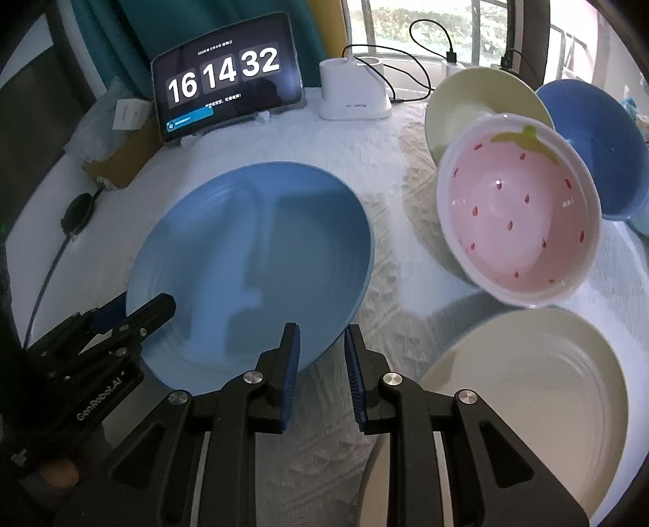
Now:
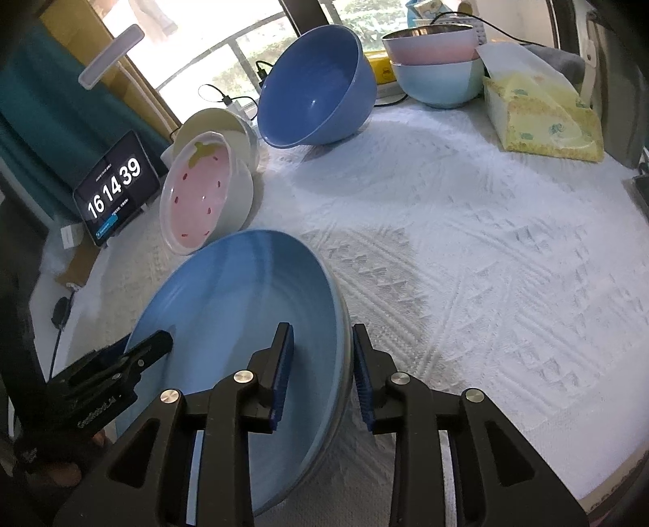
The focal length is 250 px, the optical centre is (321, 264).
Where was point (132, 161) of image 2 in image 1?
[269, 51]
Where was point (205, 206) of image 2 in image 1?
[473, 200]
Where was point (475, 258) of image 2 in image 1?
out of view
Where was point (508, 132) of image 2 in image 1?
out of view
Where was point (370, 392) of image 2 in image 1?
on the gripper
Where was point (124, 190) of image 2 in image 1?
[239, 81]
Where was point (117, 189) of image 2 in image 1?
[228, 75]
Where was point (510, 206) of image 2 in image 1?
out of view
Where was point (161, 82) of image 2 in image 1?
out of view
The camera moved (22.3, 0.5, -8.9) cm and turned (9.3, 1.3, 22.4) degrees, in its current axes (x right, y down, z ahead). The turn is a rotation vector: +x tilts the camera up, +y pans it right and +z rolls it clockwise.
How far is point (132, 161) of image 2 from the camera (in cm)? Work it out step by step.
Same point in image 1: (269, 51)
Lens distortion: too large to triangulate
Depth by eye ≈ 39.7 cm
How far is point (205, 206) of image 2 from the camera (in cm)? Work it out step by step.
Same point in image 1: (473, 200)
Lens distortion: too large to triangulate
Depth by eye ≈ 26.0 cm
